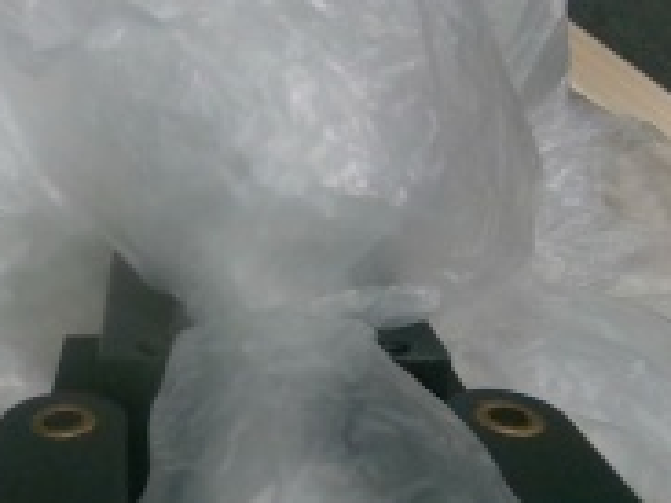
depth to pixel <606, 64> - 407 millimetres
pixel <203, 159> range from camera - 99 millimetres
measured distance pixel <372, 75> to pixel <383, 181> - 19 millimetres
pixel <372, 75> distance to camera - 115 millimetres
depth of pixel <383, 181> - 104 millimetres
range to pixel <628, 12> - 1439 millimetres
